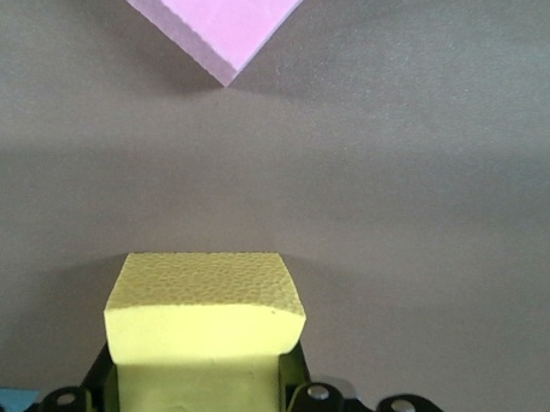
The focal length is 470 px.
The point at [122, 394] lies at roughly 5 in from the camera.
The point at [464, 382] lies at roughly 9 in from the camera.
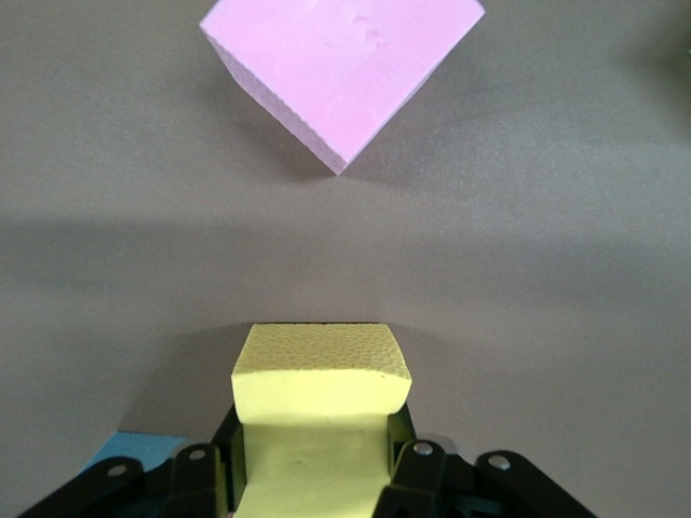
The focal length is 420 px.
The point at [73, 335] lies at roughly 8 in from the camera.
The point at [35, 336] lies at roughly 7 in from the camera.
